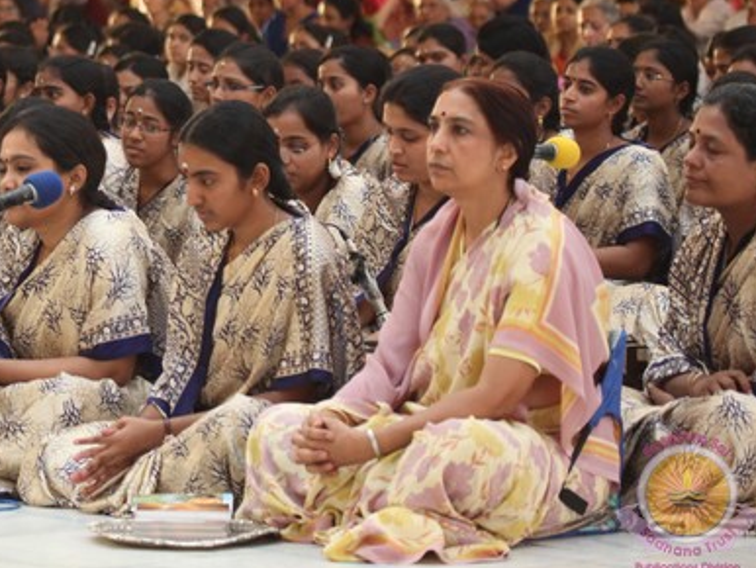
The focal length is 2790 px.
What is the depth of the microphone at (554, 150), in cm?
632.4
